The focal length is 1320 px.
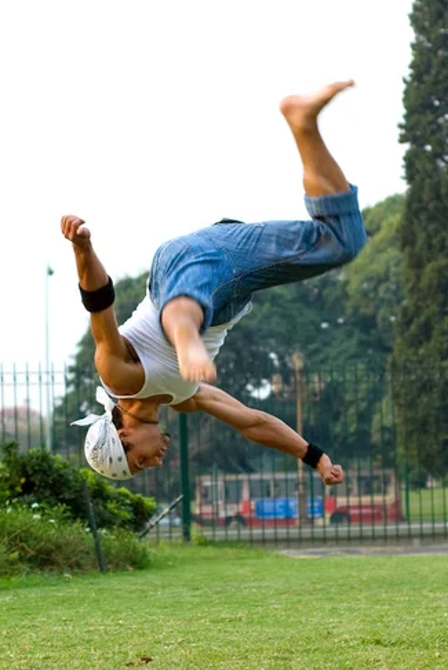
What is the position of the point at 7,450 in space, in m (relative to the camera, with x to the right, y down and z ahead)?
(-2.16, 1.15, 13.14)

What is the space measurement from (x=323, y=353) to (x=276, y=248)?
4185 cm

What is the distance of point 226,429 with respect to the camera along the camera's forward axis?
90.5 ft

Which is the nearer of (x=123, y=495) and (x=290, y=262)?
(x=290, y=262)

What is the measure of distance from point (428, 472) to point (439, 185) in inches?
376

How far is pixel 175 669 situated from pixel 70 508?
718 centimetres

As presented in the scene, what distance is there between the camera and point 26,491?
13110 mm

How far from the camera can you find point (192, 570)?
40.4ft

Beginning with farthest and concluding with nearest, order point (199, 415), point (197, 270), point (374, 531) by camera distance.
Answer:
point (199, 415)
point (374, 531)
point (197, 270)

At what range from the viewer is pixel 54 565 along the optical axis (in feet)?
38.0

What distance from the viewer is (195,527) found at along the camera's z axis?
18.8 meters

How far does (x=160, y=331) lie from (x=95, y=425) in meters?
0.70

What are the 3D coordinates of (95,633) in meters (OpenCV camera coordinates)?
(-0.72, 1.67, 7.36)

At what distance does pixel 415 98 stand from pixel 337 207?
28290 mm

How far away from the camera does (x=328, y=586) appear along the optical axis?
32.5ft

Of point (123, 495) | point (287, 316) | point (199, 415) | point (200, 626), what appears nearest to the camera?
point (200, 626)

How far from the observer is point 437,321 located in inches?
1320

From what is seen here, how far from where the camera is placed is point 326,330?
49.9 meters

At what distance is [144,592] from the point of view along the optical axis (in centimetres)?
989

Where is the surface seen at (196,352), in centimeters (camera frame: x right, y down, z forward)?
(-11, 7, 522)

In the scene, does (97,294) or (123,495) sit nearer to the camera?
(97,294)

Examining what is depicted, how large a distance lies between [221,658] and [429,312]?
91.3 feet

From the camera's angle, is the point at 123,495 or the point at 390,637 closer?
the point at 390,637
